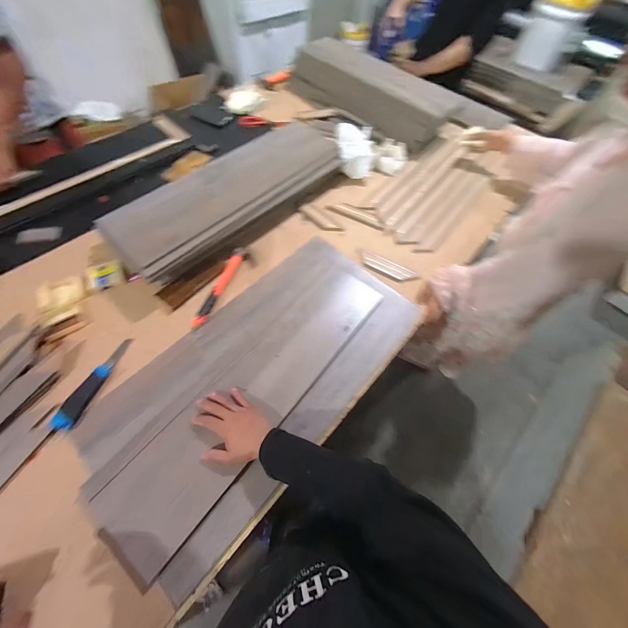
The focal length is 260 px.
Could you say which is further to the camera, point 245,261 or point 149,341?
point 245,261

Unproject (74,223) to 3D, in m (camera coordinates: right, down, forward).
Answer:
(-0.680, -0.256, 0.749)

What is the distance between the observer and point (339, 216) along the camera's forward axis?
82.3 centimetres

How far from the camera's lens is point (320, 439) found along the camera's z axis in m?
0.52

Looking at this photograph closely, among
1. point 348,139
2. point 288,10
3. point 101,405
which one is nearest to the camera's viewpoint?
point 101,405

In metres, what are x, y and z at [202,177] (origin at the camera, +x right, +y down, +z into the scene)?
(-0.281, -0.342, 0.663)

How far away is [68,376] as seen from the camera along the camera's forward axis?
54.2 cm

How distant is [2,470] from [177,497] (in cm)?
30.6

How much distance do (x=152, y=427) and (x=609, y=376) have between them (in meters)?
1.83

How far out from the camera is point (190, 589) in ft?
1.34

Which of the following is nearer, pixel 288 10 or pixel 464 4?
pixel 464 4

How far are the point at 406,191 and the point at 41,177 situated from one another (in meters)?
1.11

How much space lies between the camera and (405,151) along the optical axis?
3.064ft

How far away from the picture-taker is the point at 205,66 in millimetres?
2018

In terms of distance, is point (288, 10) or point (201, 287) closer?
point (201, 287)

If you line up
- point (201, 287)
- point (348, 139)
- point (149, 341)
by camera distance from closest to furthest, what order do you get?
point (149, 341) → point (201, 287) → point (348, 139)

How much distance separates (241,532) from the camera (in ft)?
1.47

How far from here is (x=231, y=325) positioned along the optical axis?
0.62 meters

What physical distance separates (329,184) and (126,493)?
0.92 meters

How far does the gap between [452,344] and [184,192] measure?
1.05m

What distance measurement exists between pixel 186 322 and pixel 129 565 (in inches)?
16.59

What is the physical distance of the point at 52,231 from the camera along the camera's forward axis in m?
0.72

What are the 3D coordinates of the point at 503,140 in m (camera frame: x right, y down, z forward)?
(0.628, -0.574, 0.874)
